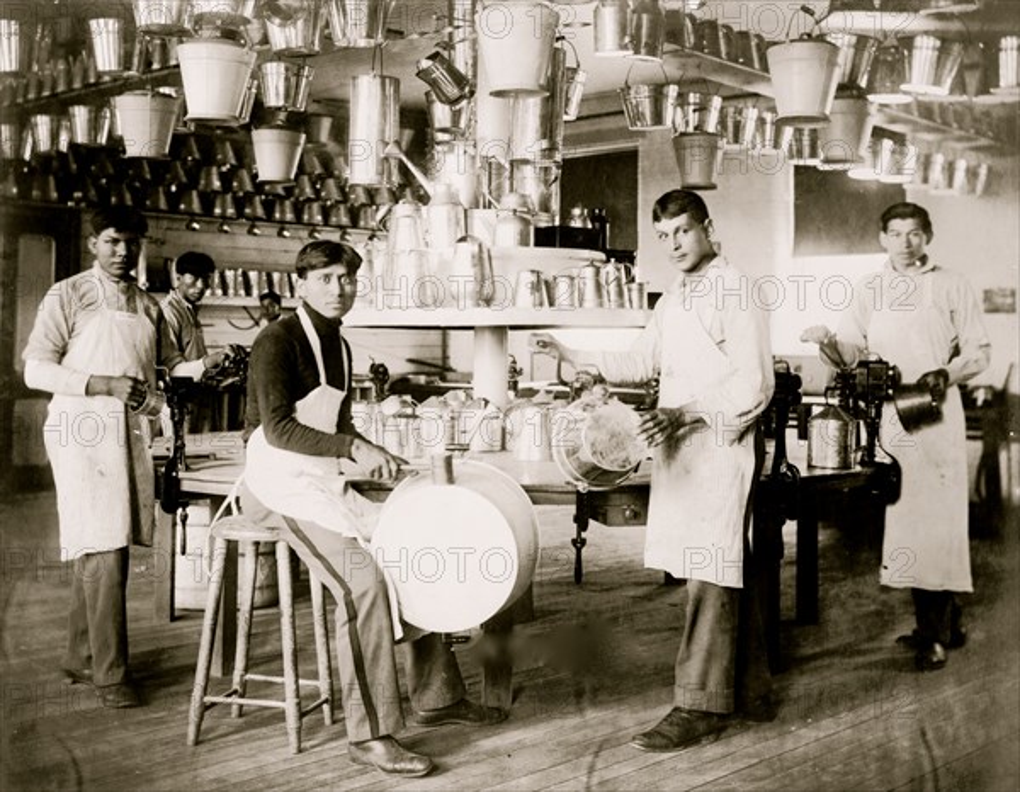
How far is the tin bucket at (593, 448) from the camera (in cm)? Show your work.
Edge pixels: (551, 449), (647, 449)
Physical size ≈ 29.3 cm
Size in pixels = 647 - 551 = 96 px
Focal length ≈ 1150 px
Distance = focal length × physical size / size in pixels = 1150 × 29.3 / 96 = 351.0 cm
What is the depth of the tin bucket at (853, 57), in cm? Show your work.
Edge pixels: (853, 33), (853, 88)
Physical size ≈ 20.3 cm
Size in pixels = 88 - 33 = 55 px
Distance = focal length × physical size / size in pixels = 1150 × 20.3 / 55 = 424.5 cm
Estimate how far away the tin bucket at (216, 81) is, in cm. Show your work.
Edge pixels: (215, 39), (215, 121)
Physical size ≈ 25.8 cm
Size in pixels = 121 - 39 = 82 px
Distance = focal length × physical size / size in pixels = 1150 × 25.8 / 82 = 361.8 cm
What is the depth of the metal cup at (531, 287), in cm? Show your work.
Edge pixels: (531, 269), (531, 308)
Physical size ≈ 14.4 cm
Size in pixels = 308 - 269 = 39 px
Distance = focal length × physical size / size in pixels = 1150 × 14.4 / 39 = 424.6 cm
